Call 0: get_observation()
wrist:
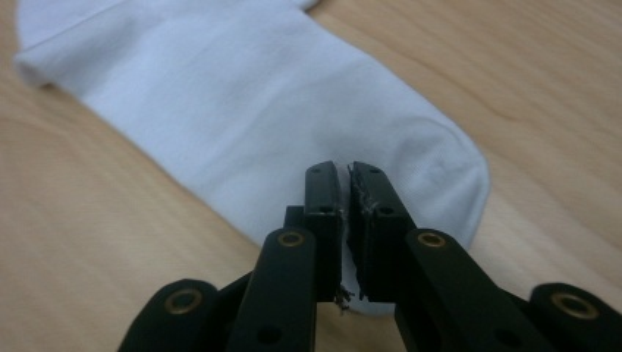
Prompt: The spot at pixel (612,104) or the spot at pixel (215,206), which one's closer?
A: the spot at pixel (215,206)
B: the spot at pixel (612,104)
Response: A

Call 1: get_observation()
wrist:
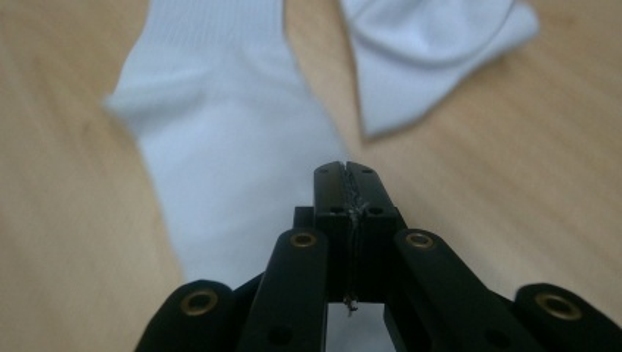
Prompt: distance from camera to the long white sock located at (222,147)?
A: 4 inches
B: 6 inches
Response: B

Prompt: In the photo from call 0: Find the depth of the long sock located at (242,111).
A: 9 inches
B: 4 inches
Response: B

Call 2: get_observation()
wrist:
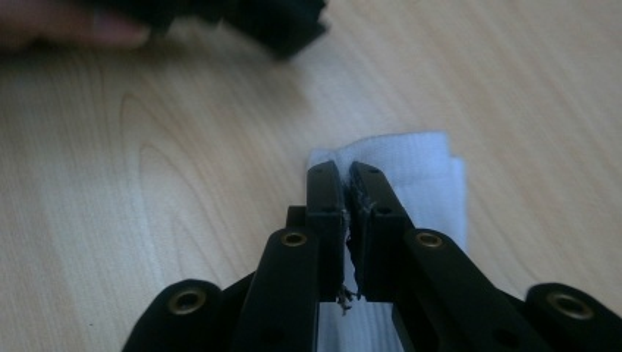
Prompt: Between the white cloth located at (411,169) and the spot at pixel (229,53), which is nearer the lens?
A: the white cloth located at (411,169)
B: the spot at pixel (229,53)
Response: A

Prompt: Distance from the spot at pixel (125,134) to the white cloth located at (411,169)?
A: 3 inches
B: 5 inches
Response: B

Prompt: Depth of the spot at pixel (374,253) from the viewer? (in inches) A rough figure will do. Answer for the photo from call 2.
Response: 3 inches

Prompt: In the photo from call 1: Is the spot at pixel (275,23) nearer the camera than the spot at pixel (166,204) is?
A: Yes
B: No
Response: B

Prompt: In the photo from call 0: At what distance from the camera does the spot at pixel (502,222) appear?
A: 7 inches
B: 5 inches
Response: B

